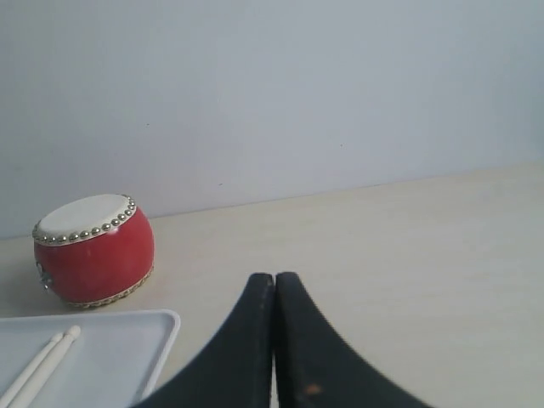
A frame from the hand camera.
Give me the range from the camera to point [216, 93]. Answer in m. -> 0.634 m
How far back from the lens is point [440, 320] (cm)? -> 40.1 cm
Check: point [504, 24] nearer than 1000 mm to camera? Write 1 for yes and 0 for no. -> 1
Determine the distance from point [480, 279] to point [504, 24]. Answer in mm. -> 375 mm
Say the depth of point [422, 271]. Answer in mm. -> 474 mm
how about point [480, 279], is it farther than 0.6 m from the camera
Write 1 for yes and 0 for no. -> 0
